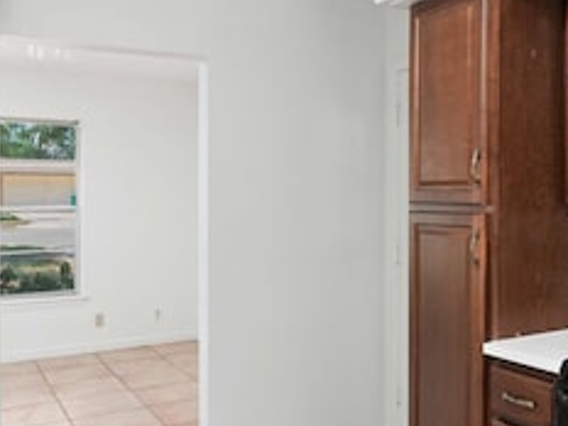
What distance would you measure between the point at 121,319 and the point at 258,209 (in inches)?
140

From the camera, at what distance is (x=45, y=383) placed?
549cm

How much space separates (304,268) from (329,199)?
38cm

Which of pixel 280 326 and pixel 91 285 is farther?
pixel 91 285

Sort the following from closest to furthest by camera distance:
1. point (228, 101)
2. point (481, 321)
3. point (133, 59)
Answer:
point (481, 321) → point (228, 101) → point (133, 59)

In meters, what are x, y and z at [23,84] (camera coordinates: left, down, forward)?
(2.16, -1.11, 6.19)

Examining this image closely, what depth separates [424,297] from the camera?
2.40 meters

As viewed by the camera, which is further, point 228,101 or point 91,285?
point 91,285

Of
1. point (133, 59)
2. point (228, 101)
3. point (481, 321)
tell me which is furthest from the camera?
point (133, 59)

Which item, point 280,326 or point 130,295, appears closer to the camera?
point 280,326

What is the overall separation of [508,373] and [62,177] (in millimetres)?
5185

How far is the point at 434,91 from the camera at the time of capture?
2.35 metres

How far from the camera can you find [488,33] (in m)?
2.08

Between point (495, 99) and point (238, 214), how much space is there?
1.64 meters

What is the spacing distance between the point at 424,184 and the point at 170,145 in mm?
4589

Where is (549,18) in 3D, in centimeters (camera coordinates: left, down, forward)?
(-89, -65, 213)

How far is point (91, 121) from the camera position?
6.40m

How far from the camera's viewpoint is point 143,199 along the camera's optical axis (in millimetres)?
6622

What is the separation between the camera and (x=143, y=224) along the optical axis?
21.8 feet

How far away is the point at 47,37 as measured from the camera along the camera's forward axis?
3085 millimetres

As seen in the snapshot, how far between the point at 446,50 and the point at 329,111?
1.33m

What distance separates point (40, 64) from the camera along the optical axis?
19.9ft

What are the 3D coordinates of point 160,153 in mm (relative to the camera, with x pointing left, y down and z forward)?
(1110, -576, 6664)
